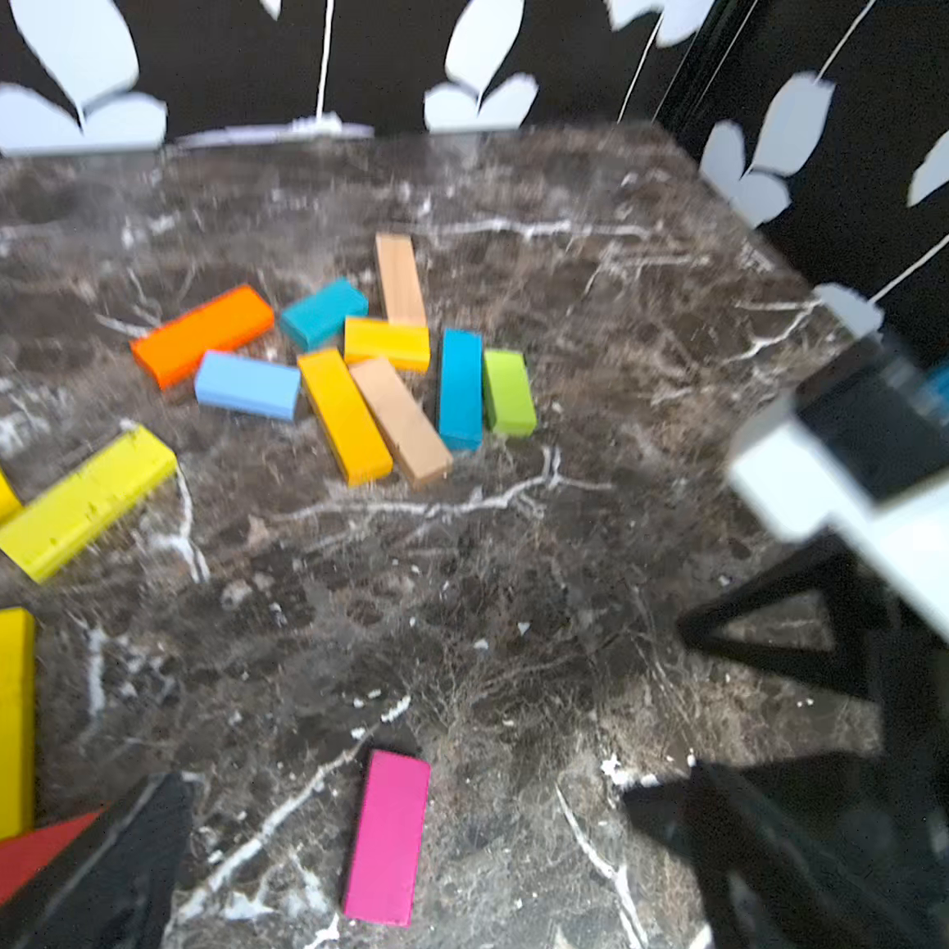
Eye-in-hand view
The width across the pink block works out to 3 cm.
The camera is separated from the pink block by 24 cm.
